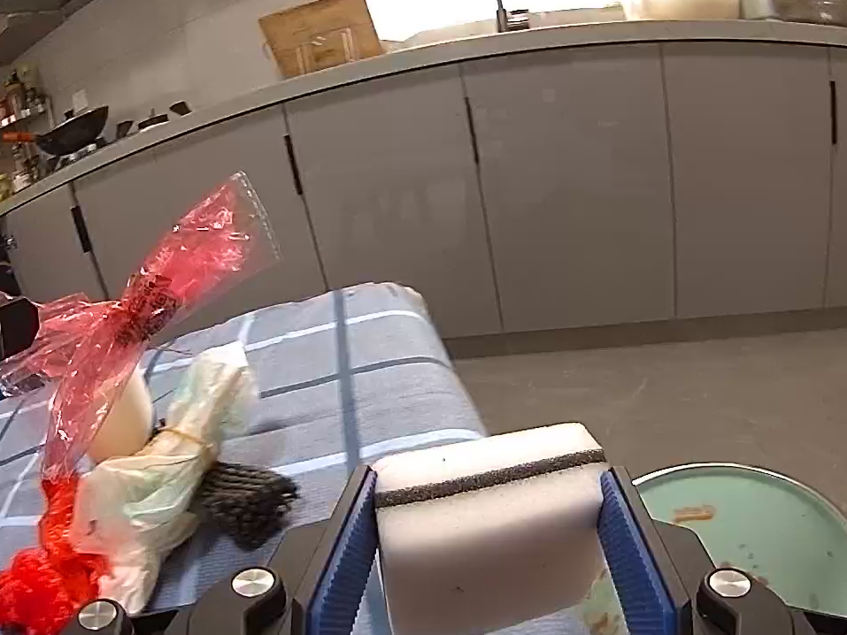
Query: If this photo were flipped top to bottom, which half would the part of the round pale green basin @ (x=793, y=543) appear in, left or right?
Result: Right.
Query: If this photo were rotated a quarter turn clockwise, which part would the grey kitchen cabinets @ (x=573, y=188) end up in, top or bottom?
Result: Bottom.
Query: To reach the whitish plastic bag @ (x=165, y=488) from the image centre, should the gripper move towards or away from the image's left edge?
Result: Towards.
